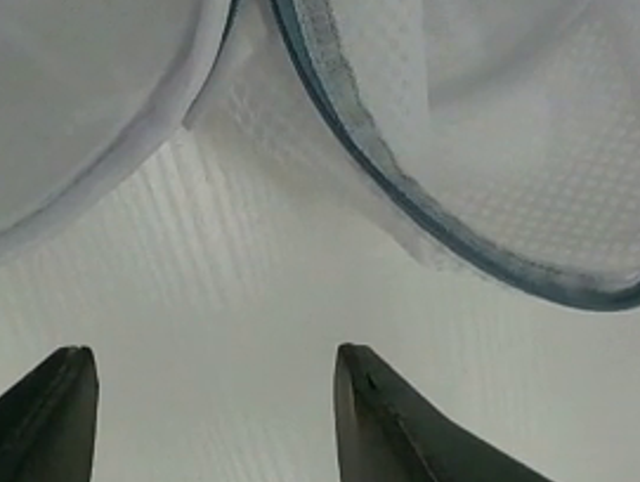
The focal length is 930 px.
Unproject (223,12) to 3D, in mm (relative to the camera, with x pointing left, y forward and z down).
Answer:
(20, 185, -46)

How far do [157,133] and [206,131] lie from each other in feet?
0.122

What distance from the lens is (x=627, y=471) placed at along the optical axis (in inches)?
15.84

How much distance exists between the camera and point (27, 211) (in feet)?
0.629

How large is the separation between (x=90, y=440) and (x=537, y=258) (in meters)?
0.129

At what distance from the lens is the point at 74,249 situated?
0.219 metres

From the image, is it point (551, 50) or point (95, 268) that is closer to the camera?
point (95, 268)

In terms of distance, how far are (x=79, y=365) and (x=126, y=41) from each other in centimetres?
8.2

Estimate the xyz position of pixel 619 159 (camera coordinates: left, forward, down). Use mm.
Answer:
(-76, 246, -21)

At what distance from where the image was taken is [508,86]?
0.248 m

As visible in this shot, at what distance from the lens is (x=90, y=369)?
14.5cm

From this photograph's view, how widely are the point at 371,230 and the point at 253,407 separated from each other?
6.2 cm

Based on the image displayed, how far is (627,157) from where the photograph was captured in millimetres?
245

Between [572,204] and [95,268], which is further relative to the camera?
[572,204]

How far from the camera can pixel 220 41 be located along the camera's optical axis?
19.2cm

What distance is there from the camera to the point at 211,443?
263mm

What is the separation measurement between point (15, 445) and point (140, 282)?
0.137m

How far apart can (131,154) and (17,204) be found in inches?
1.04

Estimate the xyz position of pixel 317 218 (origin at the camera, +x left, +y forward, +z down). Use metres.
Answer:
(0.001, 0.262, -0.006)

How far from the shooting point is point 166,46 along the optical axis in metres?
0.189
